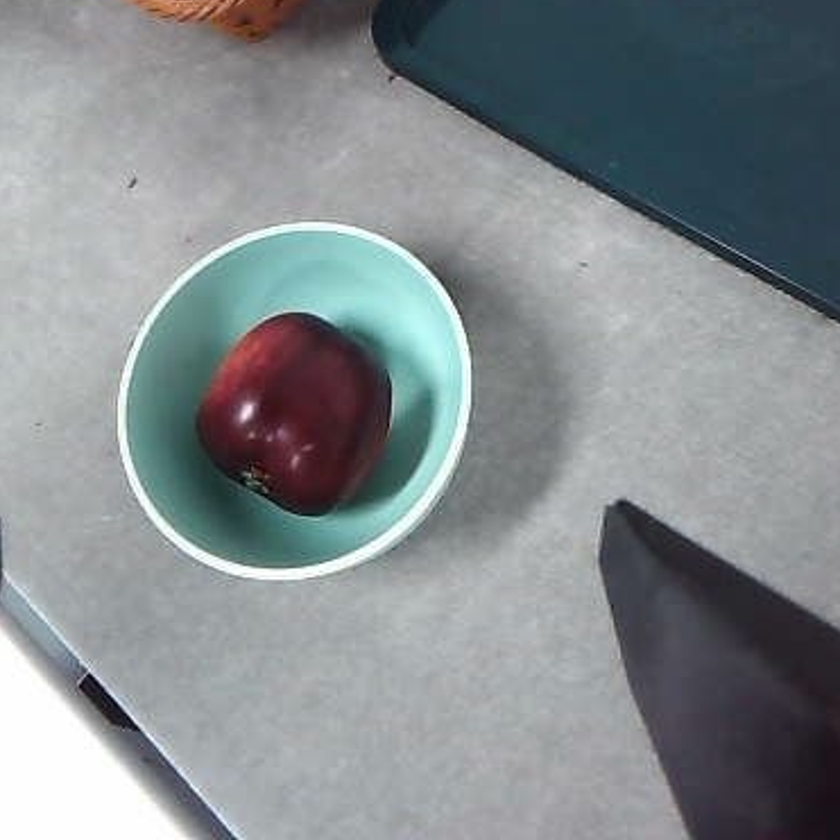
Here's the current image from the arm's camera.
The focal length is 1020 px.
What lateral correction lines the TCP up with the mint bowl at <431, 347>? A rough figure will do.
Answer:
5 centimetres right
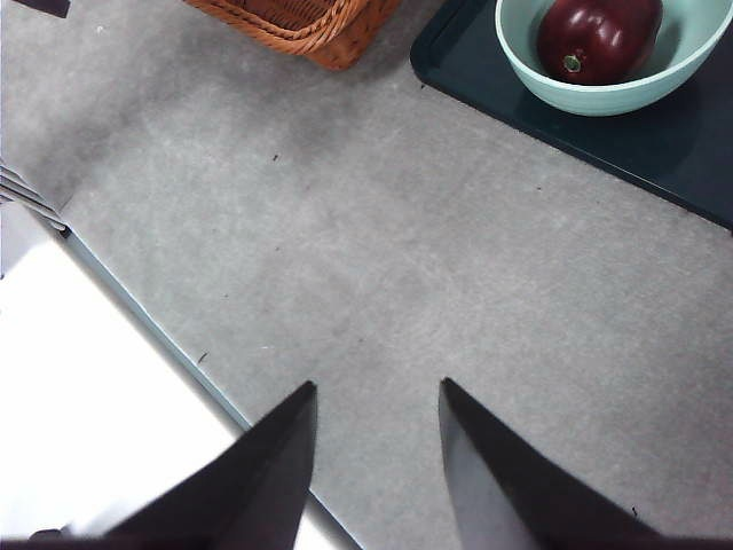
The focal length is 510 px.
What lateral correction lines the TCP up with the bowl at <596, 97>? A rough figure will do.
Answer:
11 centimetres right
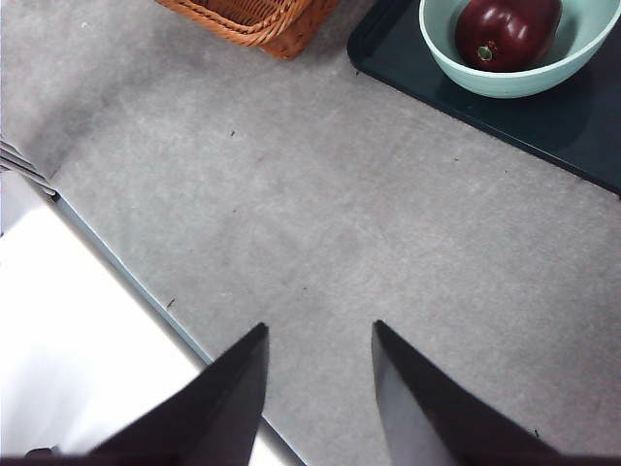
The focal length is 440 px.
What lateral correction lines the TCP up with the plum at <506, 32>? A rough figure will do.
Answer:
12 centimetres right
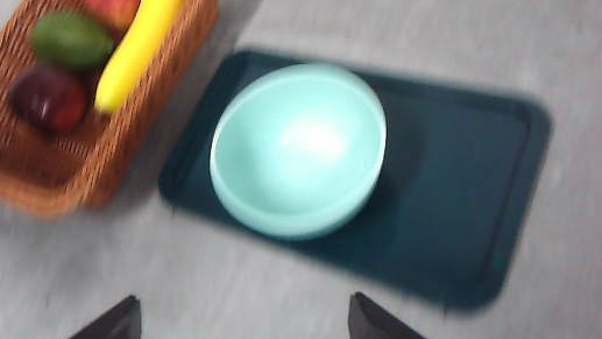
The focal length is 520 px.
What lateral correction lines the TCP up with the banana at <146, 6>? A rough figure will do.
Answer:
9 centimetres left
